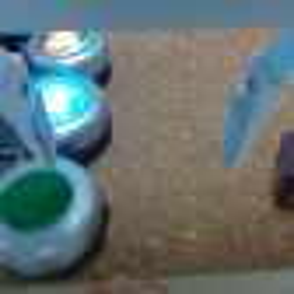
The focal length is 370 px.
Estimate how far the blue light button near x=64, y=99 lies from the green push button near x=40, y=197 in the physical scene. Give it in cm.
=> 8
